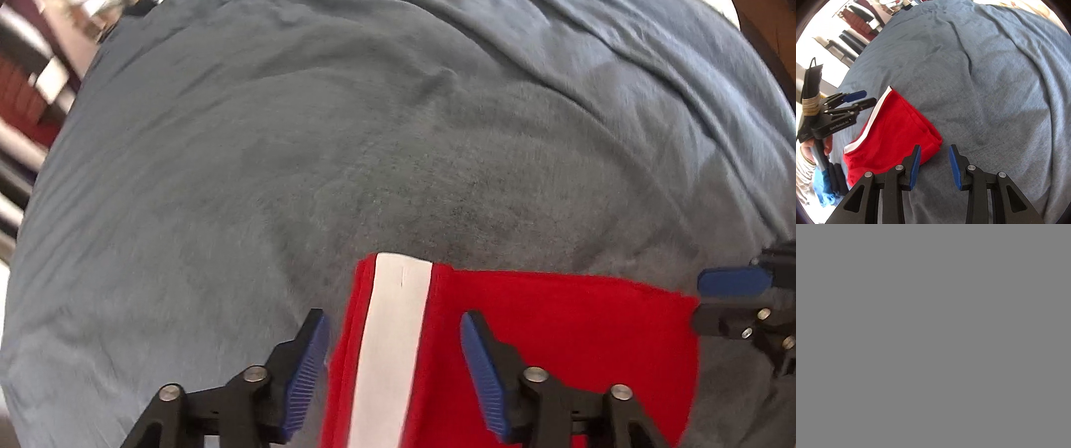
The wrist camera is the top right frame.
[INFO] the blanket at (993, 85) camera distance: 13.7 cm.
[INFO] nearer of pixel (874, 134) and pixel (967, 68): Pixel (967, 68).
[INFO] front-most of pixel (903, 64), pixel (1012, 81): Pixel (1012, 81).
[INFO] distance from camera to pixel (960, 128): 14.3 cm.
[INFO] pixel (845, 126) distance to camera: 11.4 cm.
